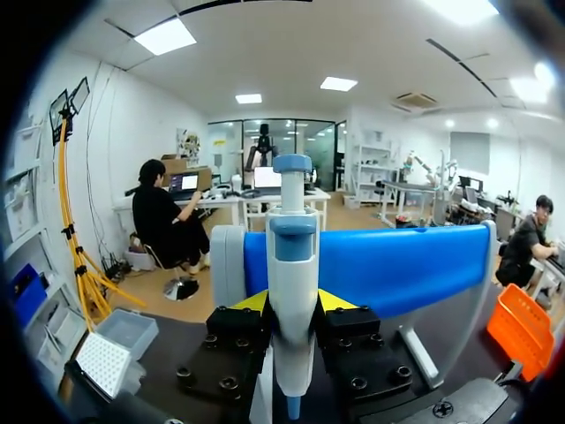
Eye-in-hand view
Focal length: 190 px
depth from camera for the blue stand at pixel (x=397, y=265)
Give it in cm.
roughly 11.5cm
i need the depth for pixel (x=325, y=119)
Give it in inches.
roughly 202.7in
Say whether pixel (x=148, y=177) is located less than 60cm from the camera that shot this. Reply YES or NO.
NO
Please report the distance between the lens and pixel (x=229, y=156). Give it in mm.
roughly 5283mm
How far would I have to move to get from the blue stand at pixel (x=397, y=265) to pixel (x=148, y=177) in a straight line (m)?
roughly 1.600m
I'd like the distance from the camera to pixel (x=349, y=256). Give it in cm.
roughly 11.2cm
